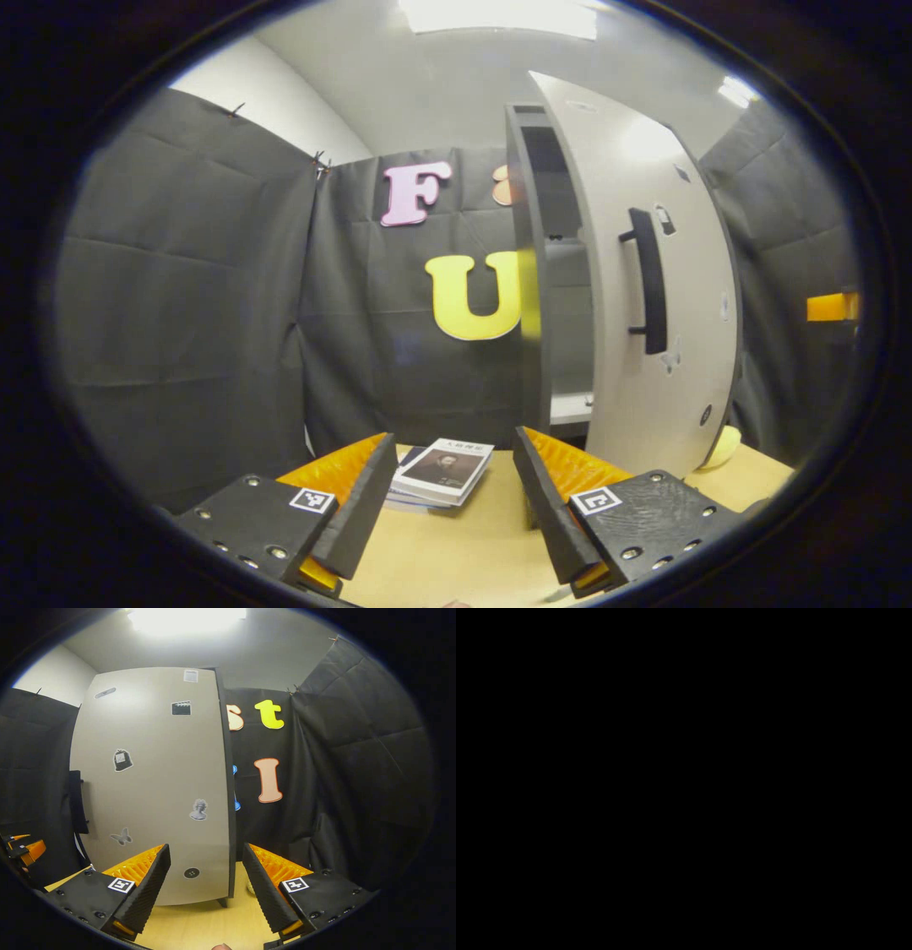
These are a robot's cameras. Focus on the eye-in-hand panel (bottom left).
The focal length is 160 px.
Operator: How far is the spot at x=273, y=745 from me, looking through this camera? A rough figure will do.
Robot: About 87 cm
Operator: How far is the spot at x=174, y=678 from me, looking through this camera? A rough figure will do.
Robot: About 28 cm
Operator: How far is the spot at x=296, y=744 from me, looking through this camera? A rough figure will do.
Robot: About 87 cm
